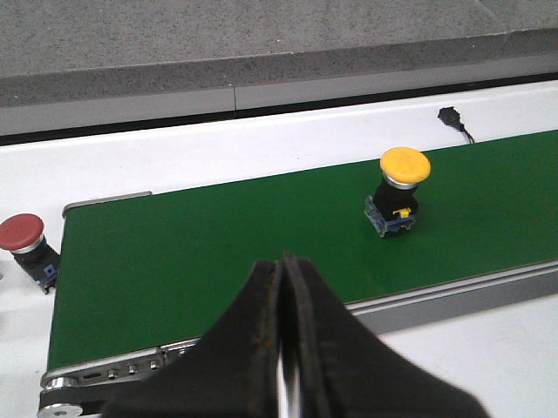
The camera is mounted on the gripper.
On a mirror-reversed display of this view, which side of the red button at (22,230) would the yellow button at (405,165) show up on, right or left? left
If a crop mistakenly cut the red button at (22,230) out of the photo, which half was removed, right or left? left
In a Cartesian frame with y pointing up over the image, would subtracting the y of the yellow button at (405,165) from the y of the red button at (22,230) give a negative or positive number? negative
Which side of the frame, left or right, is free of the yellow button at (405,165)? left
